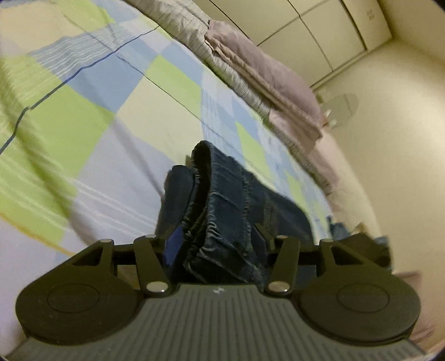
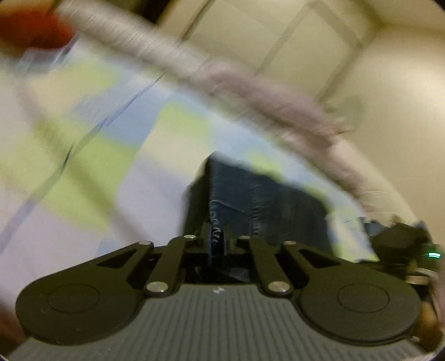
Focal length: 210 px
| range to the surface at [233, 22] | 204.1 centimetres |
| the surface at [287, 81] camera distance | 257.4 centimetres |
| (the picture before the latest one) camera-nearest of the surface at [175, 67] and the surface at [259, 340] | the surface at [259, 340] |
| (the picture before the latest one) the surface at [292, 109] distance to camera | 96.6 centimetres |
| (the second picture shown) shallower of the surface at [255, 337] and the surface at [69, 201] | the surface at [255, 337] |
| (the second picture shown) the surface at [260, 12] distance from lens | 197.7 centimetres |
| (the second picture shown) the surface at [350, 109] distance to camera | 215.2 centimetres |
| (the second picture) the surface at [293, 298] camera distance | 5.6 centimetres |
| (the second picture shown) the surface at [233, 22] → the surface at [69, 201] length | 277.9 centimetres |
